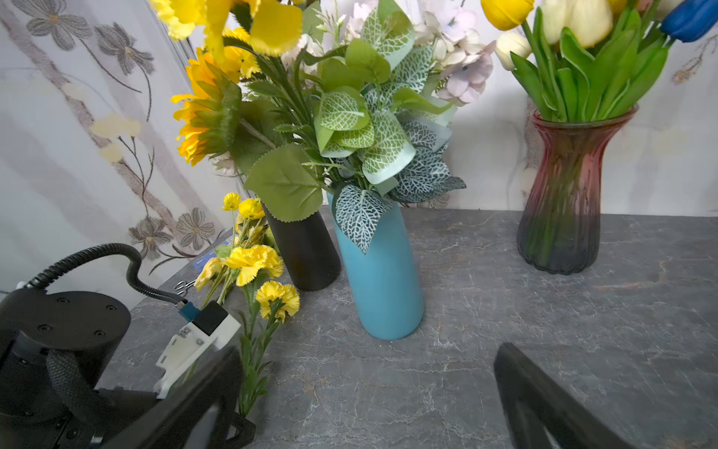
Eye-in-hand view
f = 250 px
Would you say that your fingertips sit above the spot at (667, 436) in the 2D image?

Yes.

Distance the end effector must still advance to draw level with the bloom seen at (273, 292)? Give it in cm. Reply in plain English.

In the gripper's forward direction, the gap from the tips to the bloom seen at (273, 292) measures 25.3 centimeters.

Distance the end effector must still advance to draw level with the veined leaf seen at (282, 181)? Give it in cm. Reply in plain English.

In the gripper's forward direction, the gap from the tips to the veined leaf seen at (282, 181) measures 15.8 centimeters.

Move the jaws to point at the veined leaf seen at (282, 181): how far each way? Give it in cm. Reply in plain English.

The lateral and vertical move bringing the gripper in line with the veined leaf seen at (282, 181) is 7.6 centimeters to the left and 1.2 centimeters up.

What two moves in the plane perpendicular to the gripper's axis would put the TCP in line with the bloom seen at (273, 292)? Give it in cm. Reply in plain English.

The sideways and vertical offset from the gripper's axis to the bloom seen at (273, 292) is 15.0 centimeters to the left and 19.5 centimeters down.

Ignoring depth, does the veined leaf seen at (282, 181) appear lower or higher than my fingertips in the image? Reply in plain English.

The veined leaf seen at (282, 181) is higher in the image.

